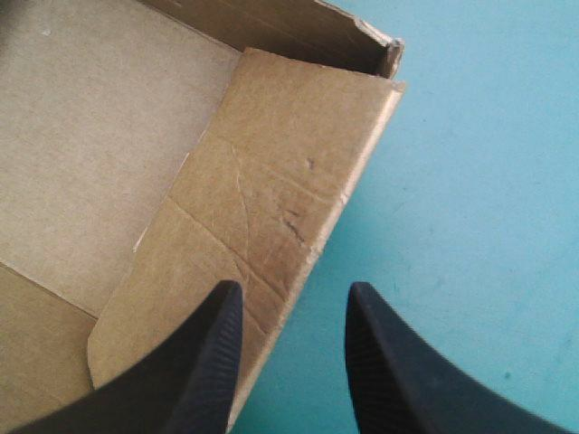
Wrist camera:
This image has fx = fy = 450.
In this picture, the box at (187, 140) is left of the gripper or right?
Left
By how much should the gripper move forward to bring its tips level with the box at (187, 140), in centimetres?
14.4 cm
